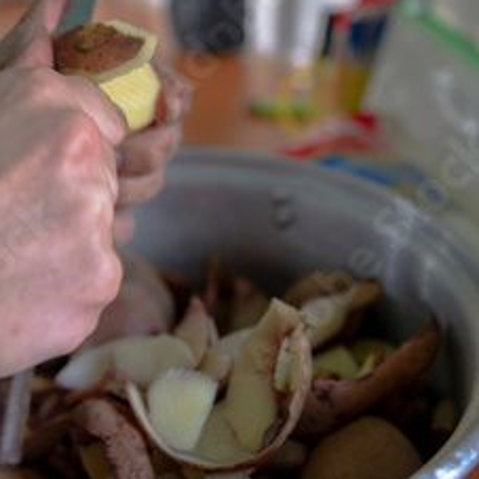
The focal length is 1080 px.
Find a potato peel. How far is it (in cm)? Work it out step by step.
Pixel: (283, 404)
Endpoints: (174, 458), (309, 349)
Size in the image = √((309 − 174)² + (458 − 349)²) = 174 px
Physical size ≈ 6.3 cm
Depth = focal length × physical size ÷ size in the image = 1080 × 6.3 ÷ 174 = 39.1 cm
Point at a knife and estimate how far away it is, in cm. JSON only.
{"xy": [68, 22], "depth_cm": 45.3}
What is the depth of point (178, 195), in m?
0.552
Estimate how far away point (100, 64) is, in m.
0.413
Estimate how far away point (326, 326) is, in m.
0.461
